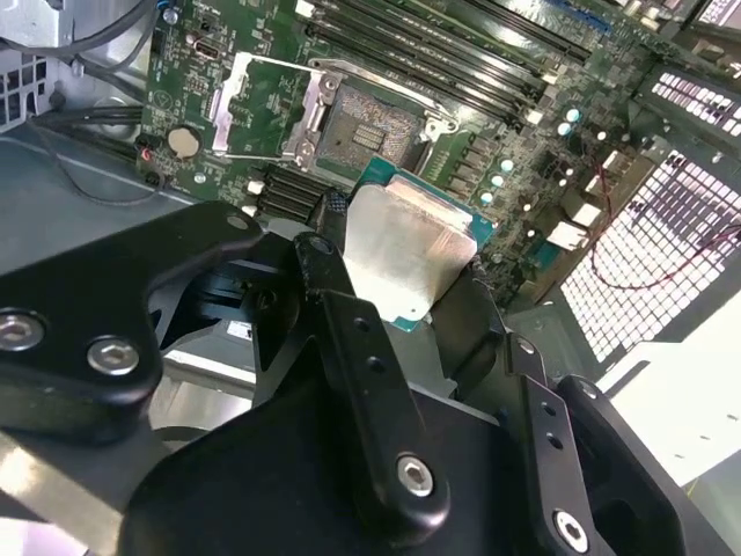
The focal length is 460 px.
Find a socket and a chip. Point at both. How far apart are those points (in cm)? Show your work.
Socket: at (365, 132), depth: about 30.1 cm
Chip: at (411, 248), depth: about 14.5 cm
Difference in the image plane: about 8.7 cm
Depth difference = 30.1 - 14.5 = 15.6 cm
Straight-line distance = sqrt(difference in the image plane^2 + depth difference^2) = sqrt(8.7^2 + 15.6^2) = 17.9 cm
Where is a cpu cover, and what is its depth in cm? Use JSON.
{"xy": [226, 97], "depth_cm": 24.8}
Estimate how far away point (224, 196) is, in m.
0.333
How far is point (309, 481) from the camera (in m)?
0.062
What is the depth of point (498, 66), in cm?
27.5
